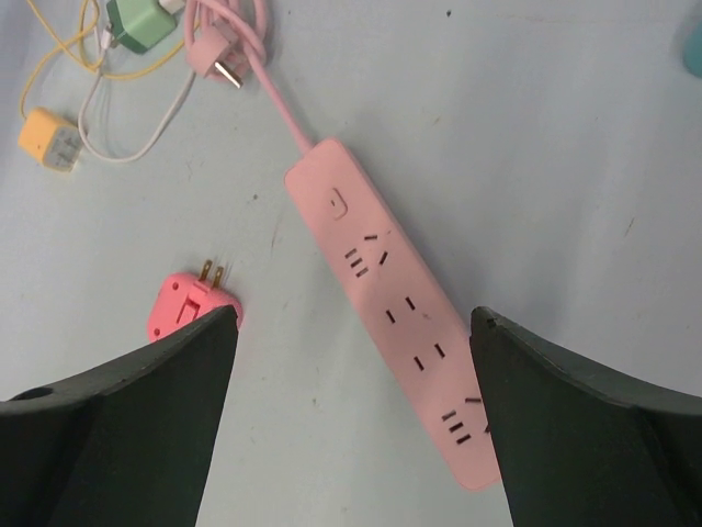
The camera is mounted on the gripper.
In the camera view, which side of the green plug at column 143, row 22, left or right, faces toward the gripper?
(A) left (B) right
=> (B)
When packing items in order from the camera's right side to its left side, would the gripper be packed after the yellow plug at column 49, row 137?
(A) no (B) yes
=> (A)
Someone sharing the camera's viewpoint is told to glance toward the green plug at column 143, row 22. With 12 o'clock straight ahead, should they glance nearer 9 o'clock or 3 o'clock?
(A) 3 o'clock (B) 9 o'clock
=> (B)
